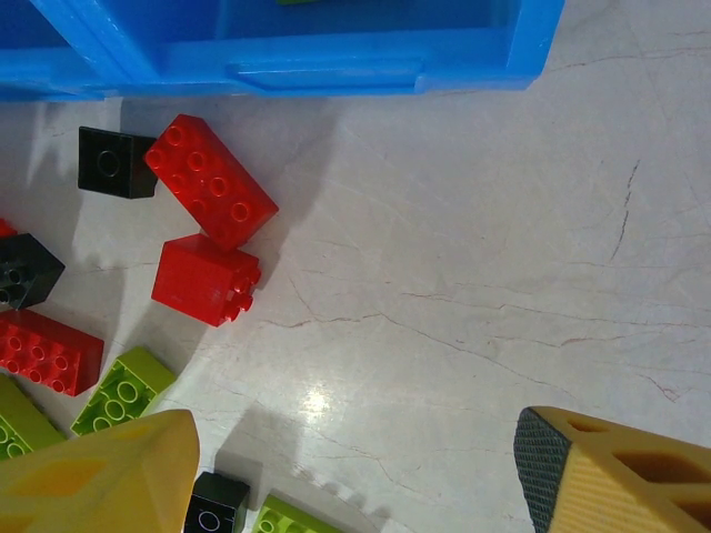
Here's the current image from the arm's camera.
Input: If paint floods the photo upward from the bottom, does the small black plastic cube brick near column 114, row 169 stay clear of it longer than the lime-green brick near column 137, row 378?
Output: Yes
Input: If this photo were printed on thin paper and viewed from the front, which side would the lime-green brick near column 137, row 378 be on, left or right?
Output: Left
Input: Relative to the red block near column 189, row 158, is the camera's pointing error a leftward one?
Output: No
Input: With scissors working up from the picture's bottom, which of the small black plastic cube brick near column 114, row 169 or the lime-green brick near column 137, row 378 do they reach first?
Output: The lime-green brick
